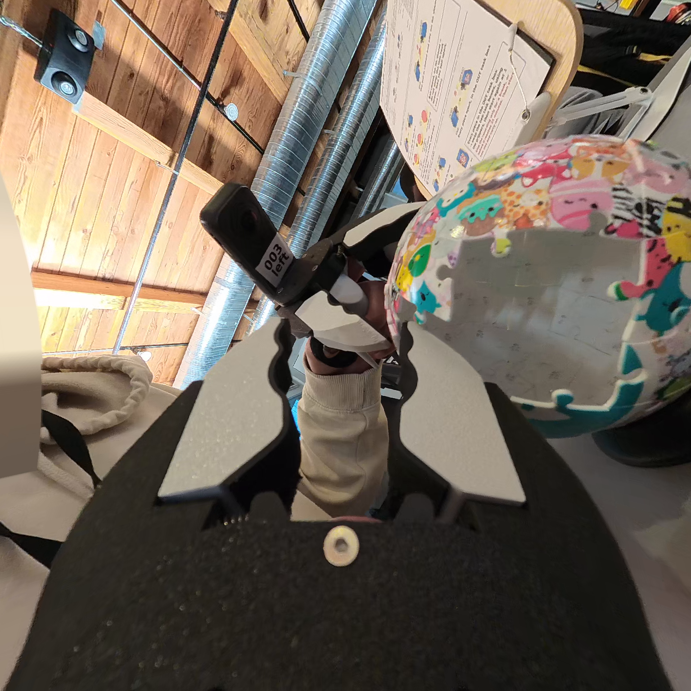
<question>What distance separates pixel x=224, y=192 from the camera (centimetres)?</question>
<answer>approximately 21.0 cm</answer>
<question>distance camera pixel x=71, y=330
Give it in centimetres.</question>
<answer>approximately 254.9 cm</answer>
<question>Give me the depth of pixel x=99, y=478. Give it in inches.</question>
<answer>approximately 8.9 in</answer>
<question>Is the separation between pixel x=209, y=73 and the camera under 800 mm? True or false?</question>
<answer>false</answer>
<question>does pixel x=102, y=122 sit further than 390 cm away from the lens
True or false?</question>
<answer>false</answer>
